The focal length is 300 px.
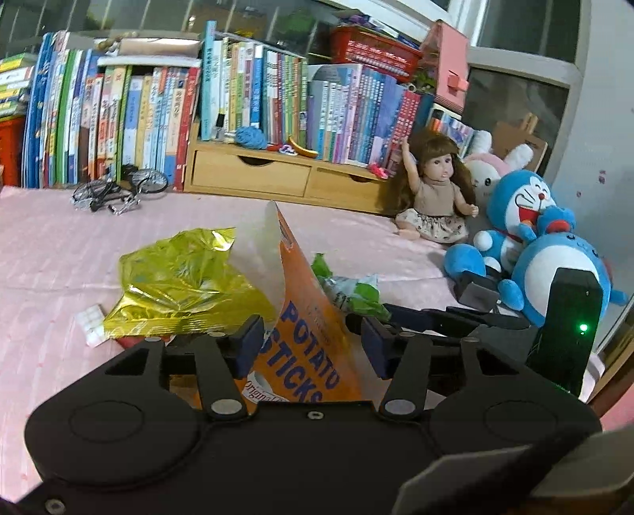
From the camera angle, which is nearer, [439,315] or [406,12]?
[439,315]

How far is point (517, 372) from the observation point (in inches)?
2.45

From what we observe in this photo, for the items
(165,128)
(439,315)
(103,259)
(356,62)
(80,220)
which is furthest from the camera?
(356,62)

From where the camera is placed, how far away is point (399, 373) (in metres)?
0.072

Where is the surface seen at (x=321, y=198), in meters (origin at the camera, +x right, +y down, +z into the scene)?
(0.015, -0.113, 0.640)

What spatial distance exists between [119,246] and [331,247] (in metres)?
0.306

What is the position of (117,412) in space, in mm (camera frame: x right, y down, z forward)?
(-45, 37, 48)

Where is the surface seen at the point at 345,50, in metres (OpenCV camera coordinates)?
(0.069, -0.447, 0.551)

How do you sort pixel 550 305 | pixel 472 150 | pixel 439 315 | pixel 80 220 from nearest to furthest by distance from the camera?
1. pixel 550 305
2. pixel 439 315
3. pixel 80 220
4. pixel 472 150

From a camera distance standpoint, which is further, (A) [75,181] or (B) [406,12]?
(B) [406,12]

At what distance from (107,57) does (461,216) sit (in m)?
0.801

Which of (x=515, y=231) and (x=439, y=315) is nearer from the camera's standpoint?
(x=439, y=315)

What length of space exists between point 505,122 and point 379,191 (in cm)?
44.3

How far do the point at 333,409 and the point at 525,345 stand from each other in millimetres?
183

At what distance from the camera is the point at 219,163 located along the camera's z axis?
523mm

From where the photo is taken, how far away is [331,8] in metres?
0.595

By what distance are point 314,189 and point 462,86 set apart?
472 mm

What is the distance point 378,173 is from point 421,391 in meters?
0.632

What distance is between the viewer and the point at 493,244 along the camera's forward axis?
1.636ft

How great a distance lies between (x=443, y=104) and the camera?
2.062 feet

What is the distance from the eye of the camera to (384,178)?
0.645 meters

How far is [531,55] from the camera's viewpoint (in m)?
0.496

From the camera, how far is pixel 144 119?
456mm
